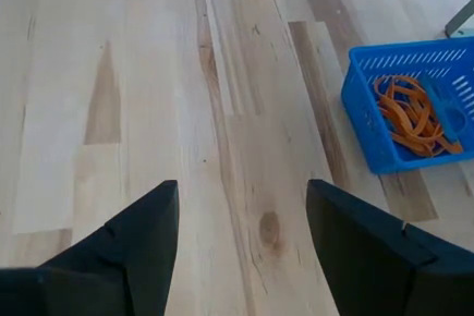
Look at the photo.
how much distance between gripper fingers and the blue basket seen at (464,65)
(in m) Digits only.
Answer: 0.352
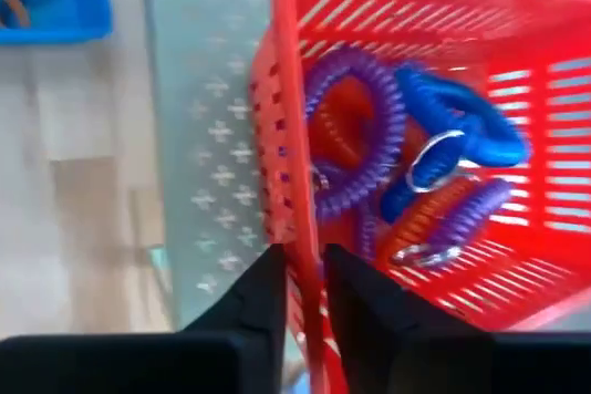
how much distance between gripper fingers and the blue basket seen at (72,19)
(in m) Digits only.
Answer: 0.211
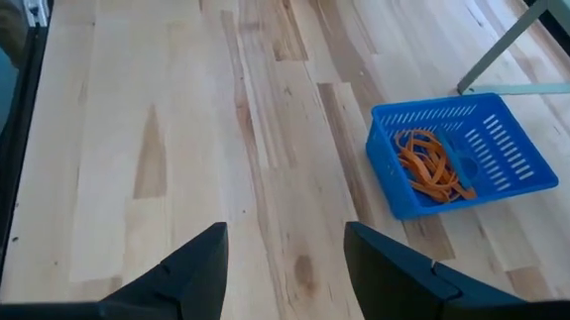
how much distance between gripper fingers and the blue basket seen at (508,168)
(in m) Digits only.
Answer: 0.334
